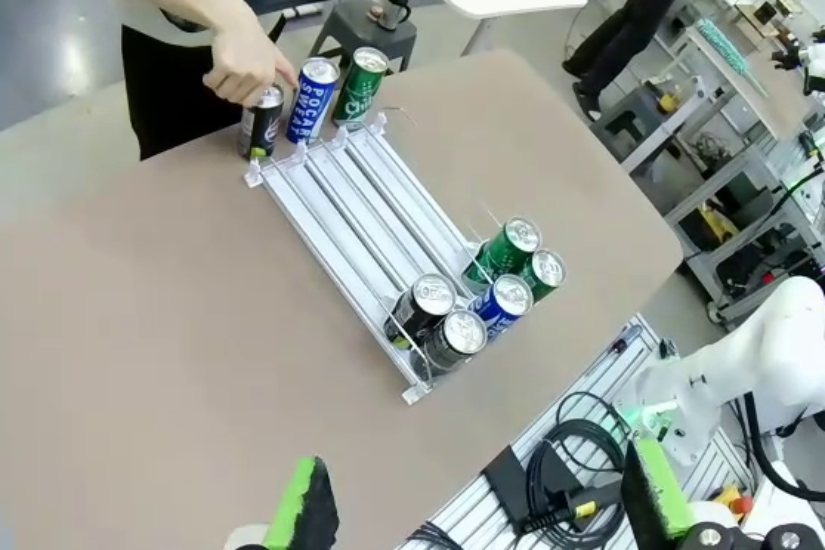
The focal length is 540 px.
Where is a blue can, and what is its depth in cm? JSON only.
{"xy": [507, 299], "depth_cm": 60.5}
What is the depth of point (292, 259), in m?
0.673
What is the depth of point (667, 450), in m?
0.957
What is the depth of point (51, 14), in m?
1.634
